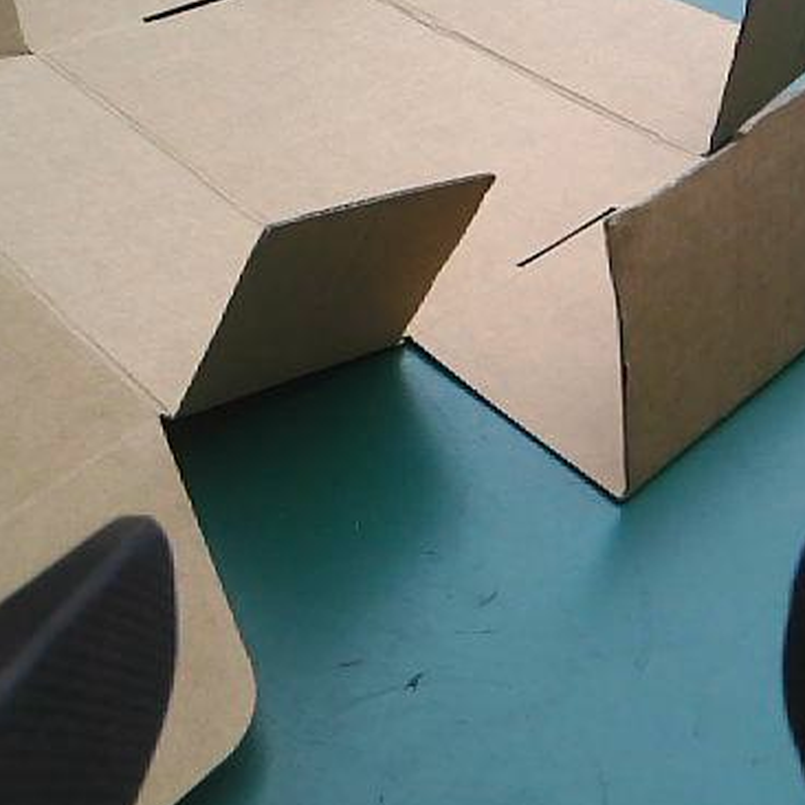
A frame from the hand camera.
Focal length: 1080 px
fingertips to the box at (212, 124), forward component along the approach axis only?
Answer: ~39.4 cm
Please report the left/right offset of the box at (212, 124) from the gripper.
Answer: left 12.1 cm
